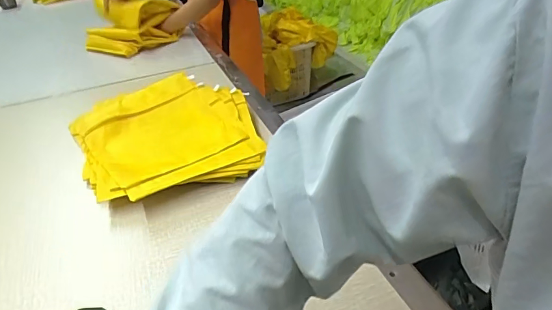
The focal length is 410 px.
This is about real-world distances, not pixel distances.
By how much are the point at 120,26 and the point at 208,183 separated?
35.77 inches

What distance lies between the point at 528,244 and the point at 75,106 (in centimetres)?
115.3

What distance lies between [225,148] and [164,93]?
0.247 metres

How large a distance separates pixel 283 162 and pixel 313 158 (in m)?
0.030

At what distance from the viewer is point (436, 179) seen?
216 mm

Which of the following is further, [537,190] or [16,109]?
[16,109]

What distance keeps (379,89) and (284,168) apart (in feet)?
0.332

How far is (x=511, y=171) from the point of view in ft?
0.684

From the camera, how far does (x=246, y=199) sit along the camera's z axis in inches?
12.63

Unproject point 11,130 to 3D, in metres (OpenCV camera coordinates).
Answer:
(-0.634, -0.060, 0.989)

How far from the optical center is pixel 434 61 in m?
0.215

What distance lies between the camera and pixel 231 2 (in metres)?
1.666

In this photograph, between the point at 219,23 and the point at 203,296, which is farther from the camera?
the point at 219,23

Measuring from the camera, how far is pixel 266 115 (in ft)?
3.416

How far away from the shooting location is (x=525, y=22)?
181 millimetres

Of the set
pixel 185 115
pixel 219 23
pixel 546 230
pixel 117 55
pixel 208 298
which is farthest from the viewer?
pixel 219 23

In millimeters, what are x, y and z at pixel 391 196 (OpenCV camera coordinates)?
(73, 26, 260)

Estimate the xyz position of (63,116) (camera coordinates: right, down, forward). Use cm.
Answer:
(-55.1, -10.0, 107.2)

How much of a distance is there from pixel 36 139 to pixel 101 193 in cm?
40.1

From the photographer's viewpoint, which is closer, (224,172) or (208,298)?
(208,298)

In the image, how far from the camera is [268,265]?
31.6 centimetres

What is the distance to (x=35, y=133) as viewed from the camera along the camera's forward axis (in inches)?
39.23

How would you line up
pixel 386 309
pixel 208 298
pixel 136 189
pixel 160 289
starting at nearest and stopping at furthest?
1. pixel 208 298
2. pixel 386 309
3. pixel 160 289
4. pixel 136 189
